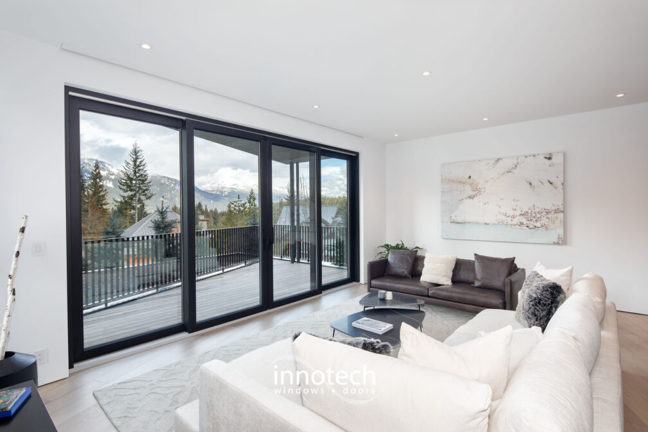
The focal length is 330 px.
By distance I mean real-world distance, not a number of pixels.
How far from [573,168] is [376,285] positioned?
10.7 ft

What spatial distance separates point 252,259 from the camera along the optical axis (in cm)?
432

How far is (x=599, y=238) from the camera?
4.45m

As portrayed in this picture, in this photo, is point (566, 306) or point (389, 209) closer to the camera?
point (566, 306)

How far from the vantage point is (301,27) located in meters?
2.34

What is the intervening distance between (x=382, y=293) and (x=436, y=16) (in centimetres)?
269

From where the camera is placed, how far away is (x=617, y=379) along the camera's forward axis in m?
1.35

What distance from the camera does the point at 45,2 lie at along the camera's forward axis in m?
2.05

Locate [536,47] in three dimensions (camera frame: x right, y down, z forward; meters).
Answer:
(1.72, -1.37, 2.63)

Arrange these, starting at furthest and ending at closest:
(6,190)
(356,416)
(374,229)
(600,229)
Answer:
(374,229) → (600,229) → (6,190) → (356,416)

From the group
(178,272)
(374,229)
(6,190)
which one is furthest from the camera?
(374,229)

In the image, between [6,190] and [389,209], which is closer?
[6,190]

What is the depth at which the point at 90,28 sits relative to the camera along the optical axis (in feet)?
7.70

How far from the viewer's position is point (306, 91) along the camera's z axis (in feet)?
11.9

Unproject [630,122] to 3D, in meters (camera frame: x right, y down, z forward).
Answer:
(3.99, -1.21, 4.23)

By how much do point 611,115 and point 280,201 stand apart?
4619mm

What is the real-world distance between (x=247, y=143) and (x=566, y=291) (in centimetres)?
369

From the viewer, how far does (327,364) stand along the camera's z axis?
1.14 metres

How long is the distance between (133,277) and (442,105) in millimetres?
4043

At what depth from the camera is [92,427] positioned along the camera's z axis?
6.78ft

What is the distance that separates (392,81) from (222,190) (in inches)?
90.3

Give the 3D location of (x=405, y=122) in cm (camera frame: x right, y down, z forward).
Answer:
(122, -141, 490)

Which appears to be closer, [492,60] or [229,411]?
[229,411]
